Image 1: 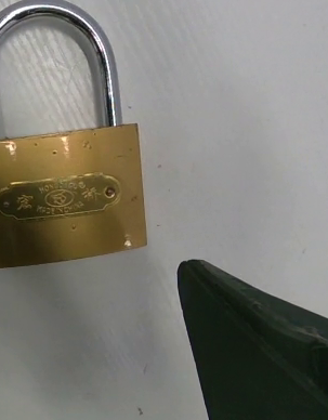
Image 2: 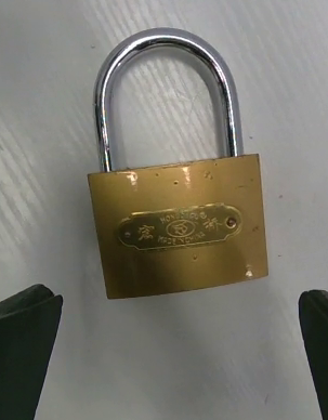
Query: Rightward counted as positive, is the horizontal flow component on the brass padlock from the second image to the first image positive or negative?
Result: Negative
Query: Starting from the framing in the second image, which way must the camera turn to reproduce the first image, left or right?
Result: Right
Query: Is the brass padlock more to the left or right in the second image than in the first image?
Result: Right
